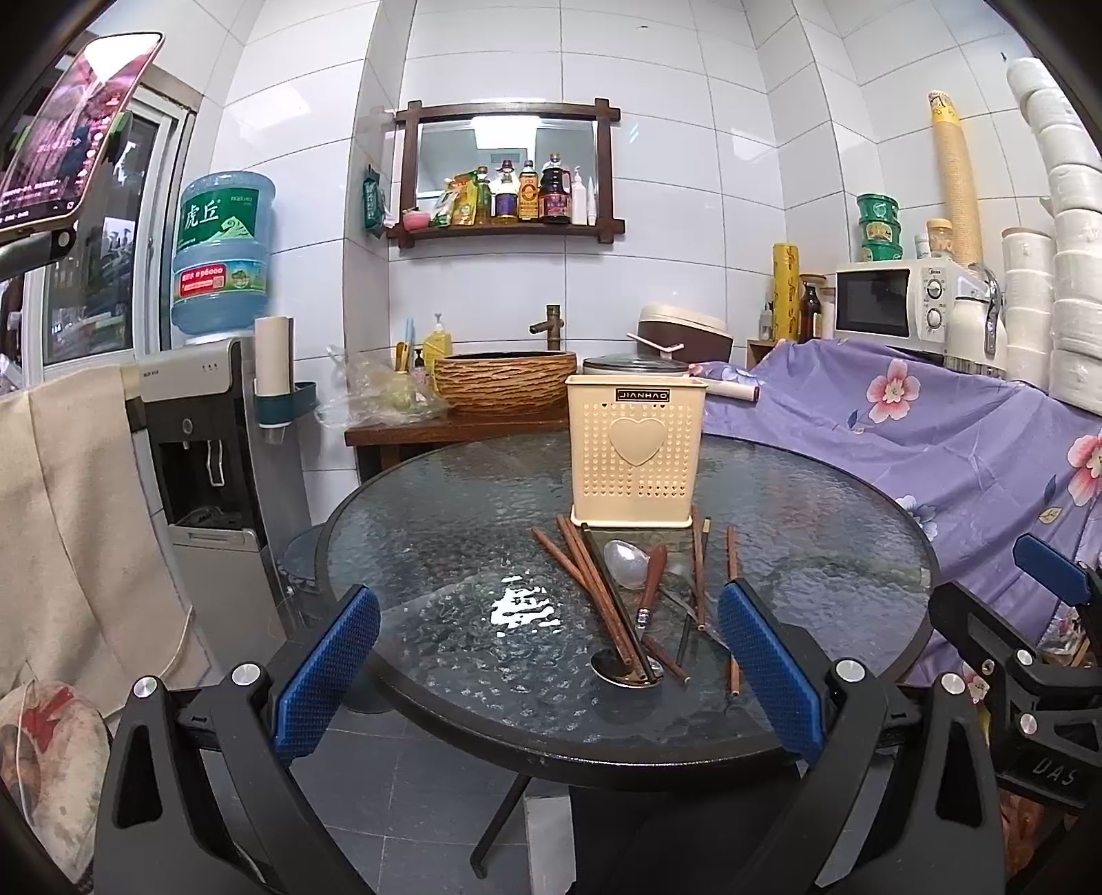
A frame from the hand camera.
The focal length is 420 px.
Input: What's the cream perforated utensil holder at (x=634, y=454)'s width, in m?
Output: 0.132m
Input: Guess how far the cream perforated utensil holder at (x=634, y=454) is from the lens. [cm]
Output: Roughly 42.2cm.
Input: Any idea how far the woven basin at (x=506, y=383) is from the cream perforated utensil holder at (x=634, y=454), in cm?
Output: It's about 61.1cm.
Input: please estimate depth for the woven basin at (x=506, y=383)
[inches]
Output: Depth: 38.4in.
